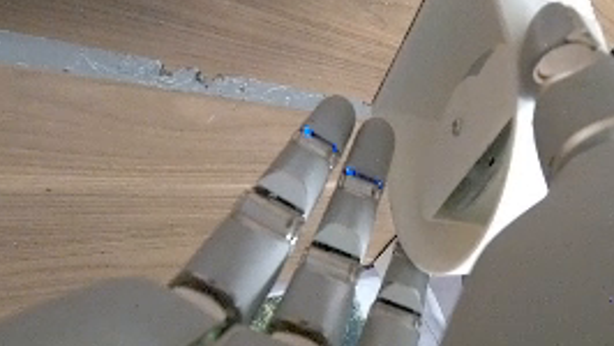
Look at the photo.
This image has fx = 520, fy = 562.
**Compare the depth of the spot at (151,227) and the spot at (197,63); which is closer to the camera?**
the spot at (197,63)

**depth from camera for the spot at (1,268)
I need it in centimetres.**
43.1 cm

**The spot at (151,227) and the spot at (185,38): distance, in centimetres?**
17.8 cm

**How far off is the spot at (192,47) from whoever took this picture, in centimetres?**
37.0 cm

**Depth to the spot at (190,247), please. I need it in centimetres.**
53.3 cm

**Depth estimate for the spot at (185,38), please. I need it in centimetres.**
36.2 cm

